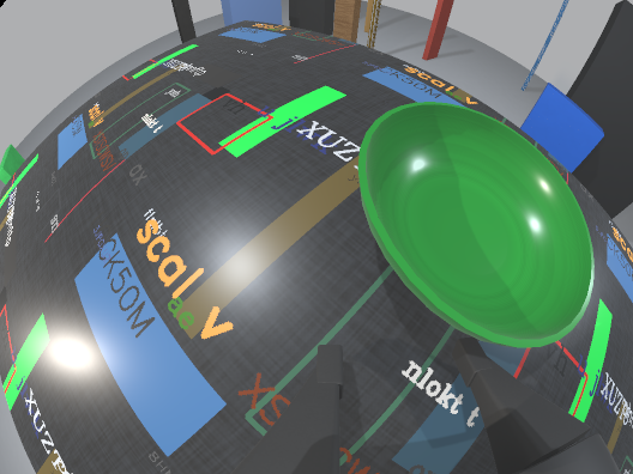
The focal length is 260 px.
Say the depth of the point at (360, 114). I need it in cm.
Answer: about 18.2 cm
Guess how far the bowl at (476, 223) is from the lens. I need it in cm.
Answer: about 12.9 cm
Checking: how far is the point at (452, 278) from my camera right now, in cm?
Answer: about 11.3 cm
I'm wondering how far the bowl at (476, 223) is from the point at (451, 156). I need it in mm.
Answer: about 48 mm
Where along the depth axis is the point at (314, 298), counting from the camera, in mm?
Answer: about 114 mm
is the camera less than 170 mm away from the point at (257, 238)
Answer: yes
